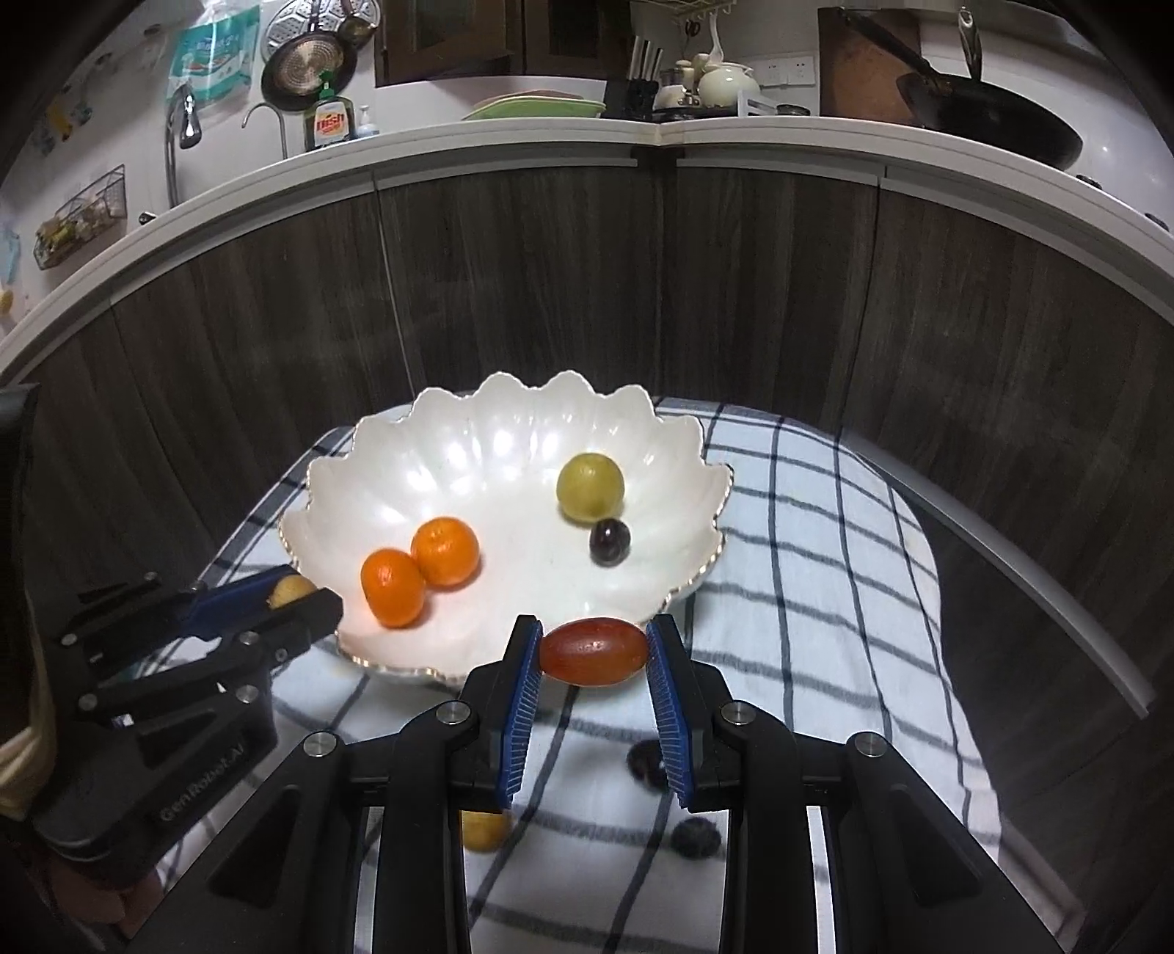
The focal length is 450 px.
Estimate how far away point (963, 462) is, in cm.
36.8
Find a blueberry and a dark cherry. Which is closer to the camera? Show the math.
Blueberry: pixel (646, 763), depth ≈ 17.6 cm
Dark cherry: pixel (609, 534), depth ≈ 27.9 cm
Depths: 17.6 < 27.9
Closer: blueberry
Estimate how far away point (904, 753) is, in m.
0.17
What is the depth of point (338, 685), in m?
0.22
